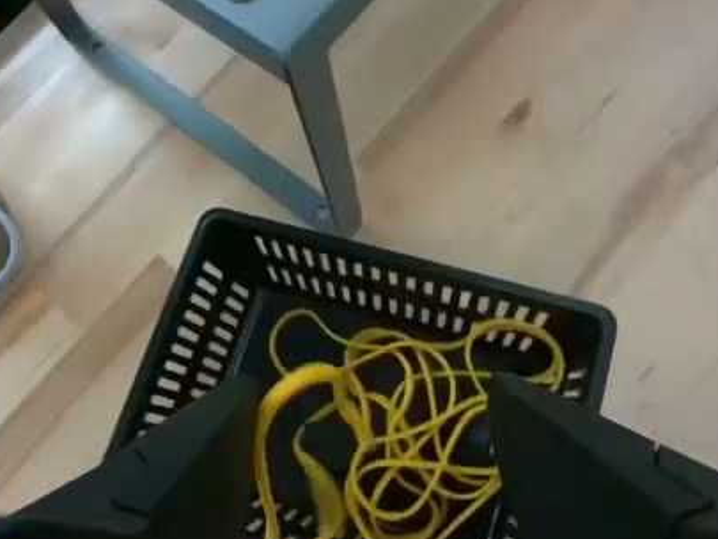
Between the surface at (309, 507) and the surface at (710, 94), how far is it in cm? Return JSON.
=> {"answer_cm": 25.6}
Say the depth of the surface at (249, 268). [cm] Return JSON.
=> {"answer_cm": 24.5}
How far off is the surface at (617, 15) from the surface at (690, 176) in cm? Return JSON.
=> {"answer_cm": 9.1}
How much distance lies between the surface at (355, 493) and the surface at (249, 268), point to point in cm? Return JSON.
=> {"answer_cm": 10.2}
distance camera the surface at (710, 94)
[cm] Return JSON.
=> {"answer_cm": 27.4}
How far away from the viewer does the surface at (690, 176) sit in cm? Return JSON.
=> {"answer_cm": 26.3}
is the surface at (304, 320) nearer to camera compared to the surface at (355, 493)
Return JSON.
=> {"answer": false}
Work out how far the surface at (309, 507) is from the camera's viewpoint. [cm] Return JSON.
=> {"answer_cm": 22.4}
